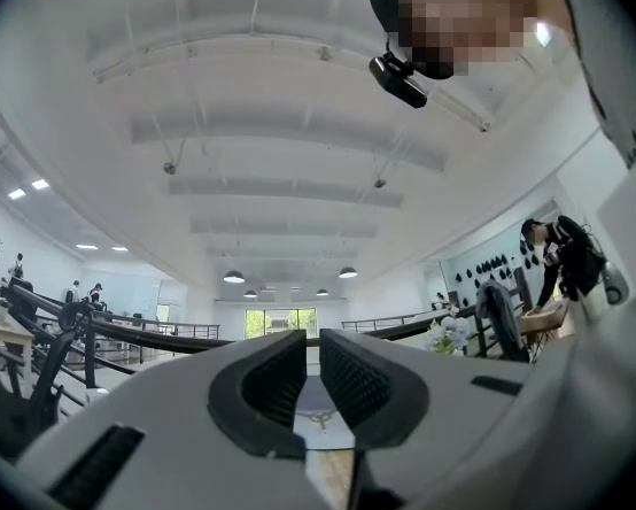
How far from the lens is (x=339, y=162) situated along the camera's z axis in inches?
113.76

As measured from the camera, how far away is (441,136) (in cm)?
222.5

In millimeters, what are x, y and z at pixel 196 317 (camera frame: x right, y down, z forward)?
(-4033, 2192, 4950)

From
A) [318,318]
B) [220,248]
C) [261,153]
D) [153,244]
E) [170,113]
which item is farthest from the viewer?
[318,318]

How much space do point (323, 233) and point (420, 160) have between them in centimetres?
302.2

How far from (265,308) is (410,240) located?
546.0 cm

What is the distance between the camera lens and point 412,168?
2.972m

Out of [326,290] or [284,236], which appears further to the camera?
[326,290]

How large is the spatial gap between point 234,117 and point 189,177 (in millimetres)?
1679

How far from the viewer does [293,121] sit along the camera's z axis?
2030mm

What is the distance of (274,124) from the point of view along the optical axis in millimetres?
2042

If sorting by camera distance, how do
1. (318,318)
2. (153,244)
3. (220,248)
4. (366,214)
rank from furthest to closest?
1. (318,318)
2. (220,248)
3. (366,214)
4. (153,244)

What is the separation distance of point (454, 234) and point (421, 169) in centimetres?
143.8

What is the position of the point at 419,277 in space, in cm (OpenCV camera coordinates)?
(270.1, 62.6, 428.1)

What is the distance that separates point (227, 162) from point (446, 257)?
582.1 cm

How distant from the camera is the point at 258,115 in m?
1.875

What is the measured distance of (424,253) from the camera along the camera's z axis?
3.732 metres

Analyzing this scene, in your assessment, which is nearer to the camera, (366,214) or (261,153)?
(261,153)

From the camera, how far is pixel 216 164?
101.62 inches

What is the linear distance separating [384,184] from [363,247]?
3.714 m

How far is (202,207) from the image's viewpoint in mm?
3501

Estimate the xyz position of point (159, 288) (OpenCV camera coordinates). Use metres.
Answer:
(-4.834, 1.147, 4.101)

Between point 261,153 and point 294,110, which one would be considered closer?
point 294,110
